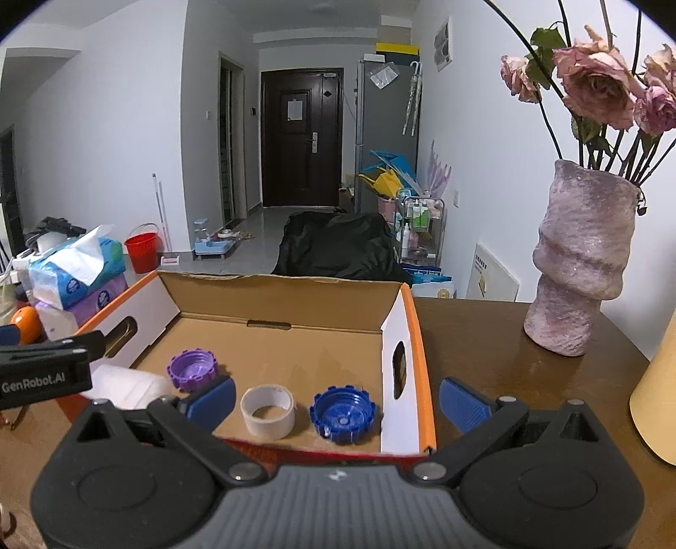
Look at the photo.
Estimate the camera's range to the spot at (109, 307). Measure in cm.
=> About 28.8 cm
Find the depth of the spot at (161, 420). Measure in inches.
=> About 2.7 in
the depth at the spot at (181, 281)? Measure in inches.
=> About 15.0 in
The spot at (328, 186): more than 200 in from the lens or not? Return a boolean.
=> False
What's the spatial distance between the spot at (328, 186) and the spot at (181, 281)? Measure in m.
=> About 4.378 m
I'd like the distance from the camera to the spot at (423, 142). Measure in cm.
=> About 229.5 cm
